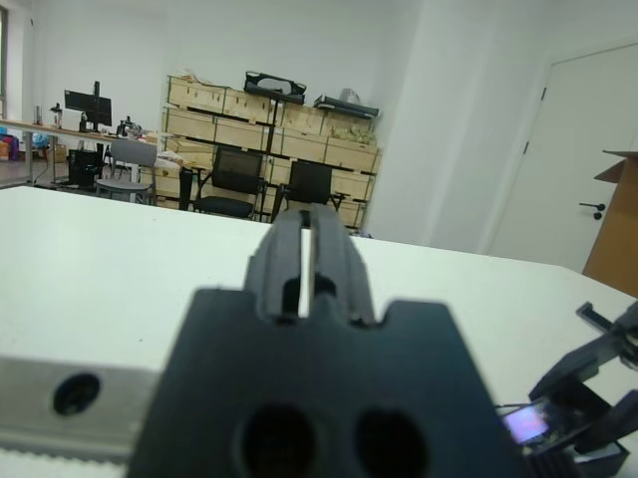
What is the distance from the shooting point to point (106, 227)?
49.8cm

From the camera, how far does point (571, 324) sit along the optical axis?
43.0 cm

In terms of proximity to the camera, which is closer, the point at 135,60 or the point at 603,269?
the point at 603,269

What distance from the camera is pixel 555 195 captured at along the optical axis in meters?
2.151

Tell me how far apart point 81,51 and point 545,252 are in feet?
15.560

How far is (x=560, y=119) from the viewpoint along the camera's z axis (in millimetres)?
2199

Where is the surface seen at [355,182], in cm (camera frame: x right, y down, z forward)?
(47.7, -54.5, 274.5)

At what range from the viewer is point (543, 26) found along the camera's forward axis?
93.46 inches

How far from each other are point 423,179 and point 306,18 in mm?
1977

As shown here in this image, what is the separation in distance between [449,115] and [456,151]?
0.322m

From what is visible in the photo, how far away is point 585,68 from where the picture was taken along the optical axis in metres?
2.034

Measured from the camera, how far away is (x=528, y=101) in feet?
8.226

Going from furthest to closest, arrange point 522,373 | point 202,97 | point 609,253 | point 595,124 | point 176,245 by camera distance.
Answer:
point 202,97
point 595,124
point 609,253
point 176,245
point 522,373

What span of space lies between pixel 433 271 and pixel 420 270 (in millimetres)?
30

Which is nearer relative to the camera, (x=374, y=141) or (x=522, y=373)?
(x=522, y=373)

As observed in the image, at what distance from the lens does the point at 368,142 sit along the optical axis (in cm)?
278.2

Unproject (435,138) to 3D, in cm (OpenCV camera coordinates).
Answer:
(115.1, -90.0, 258.5)

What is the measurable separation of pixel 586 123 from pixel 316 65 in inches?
91.51

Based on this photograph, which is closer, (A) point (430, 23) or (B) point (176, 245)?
(B) point (176, 245)

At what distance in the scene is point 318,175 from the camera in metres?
2.534

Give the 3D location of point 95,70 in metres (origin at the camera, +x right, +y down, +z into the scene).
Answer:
(-2.236, -1.829, 3.093)

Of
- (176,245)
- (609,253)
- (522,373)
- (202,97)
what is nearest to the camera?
(522,373)

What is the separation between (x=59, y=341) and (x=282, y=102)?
2707mm
